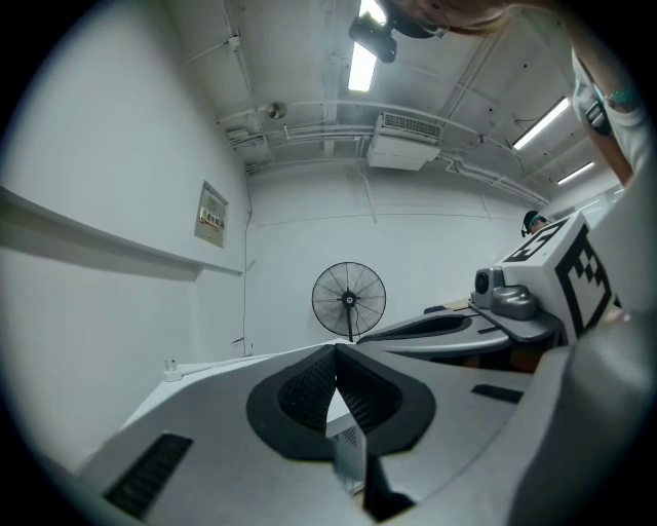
How far are the spot at (410, 142) and the spot at (216, 359) from each other?
1. 3.19 m 2. 5.17 m
1
Of the spot at (410, 142) and the spot at (216, 359), is the latter farther from the camera?
1. Yes 2. No
2
The spot at (395, 295) and the spot at (231, 232): which one is nearer to the camera?
1. the spot at (231, 232) 2. the spot at (395, 295)
1
